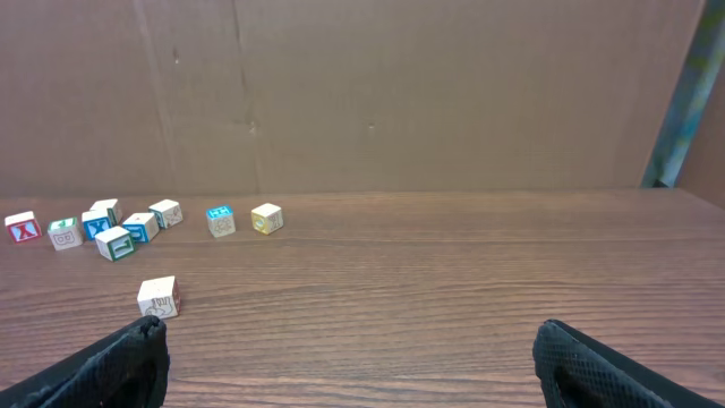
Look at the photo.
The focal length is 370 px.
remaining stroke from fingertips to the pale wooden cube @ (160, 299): 8.2 inches.
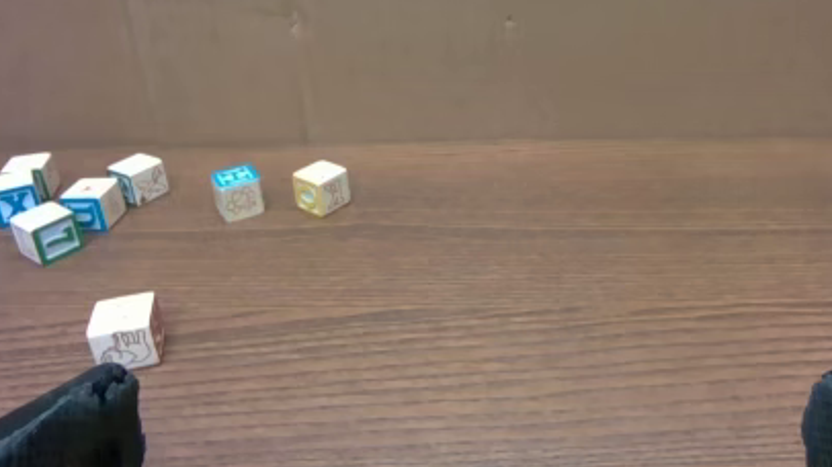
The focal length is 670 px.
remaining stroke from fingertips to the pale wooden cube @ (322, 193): 14.8 inches.
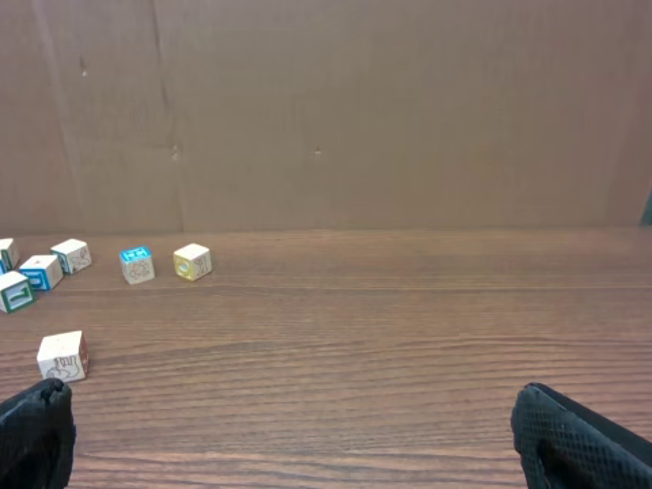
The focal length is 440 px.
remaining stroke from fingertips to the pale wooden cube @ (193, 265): 14.8 inches.
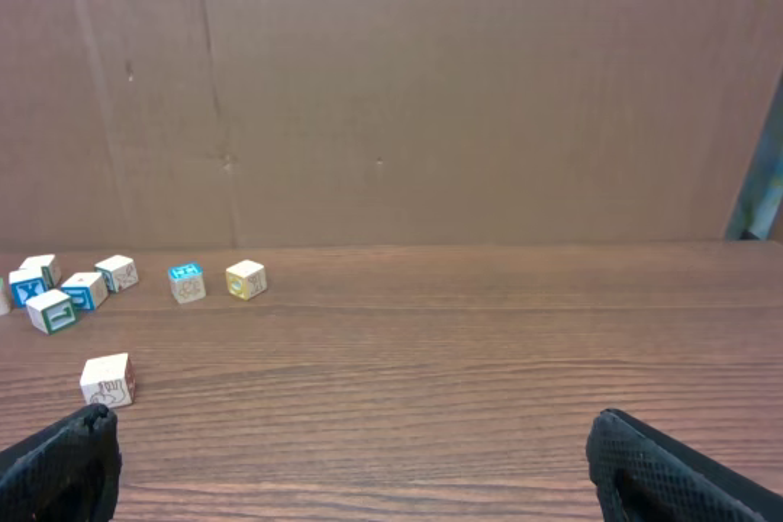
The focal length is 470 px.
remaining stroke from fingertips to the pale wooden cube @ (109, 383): 8.2 inches.
